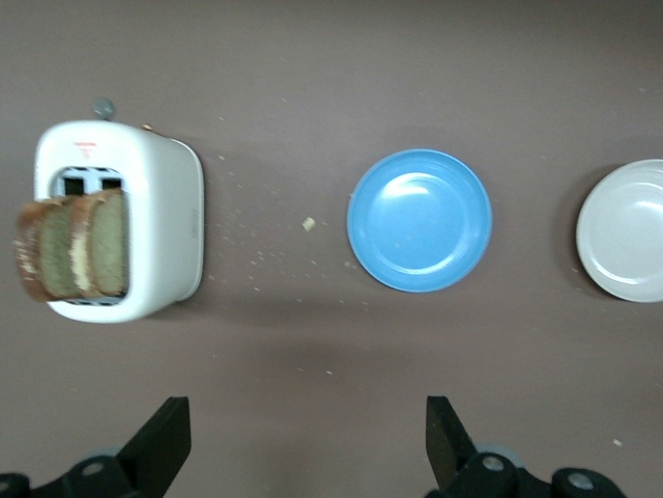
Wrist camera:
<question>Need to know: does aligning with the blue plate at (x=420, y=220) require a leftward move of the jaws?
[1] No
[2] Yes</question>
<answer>1</answer>
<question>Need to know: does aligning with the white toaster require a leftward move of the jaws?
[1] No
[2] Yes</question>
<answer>2</answer>
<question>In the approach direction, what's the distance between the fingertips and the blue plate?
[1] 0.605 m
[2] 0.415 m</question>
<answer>2</answer>
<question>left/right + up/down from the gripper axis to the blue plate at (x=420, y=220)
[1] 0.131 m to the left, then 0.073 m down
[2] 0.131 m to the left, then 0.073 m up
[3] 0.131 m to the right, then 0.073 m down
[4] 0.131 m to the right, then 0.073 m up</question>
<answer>4</answer>
